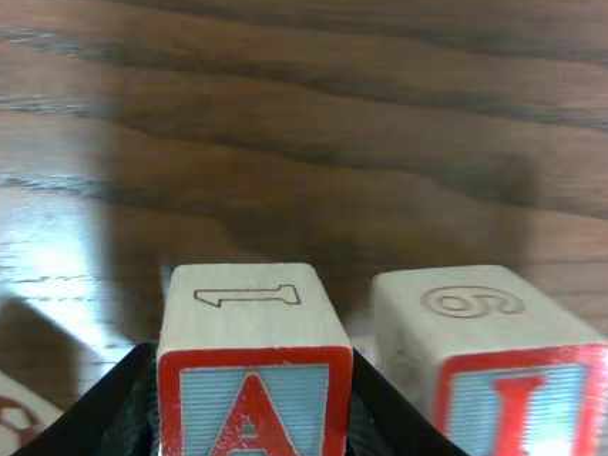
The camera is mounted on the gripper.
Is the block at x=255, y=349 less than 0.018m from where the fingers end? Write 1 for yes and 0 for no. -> 0
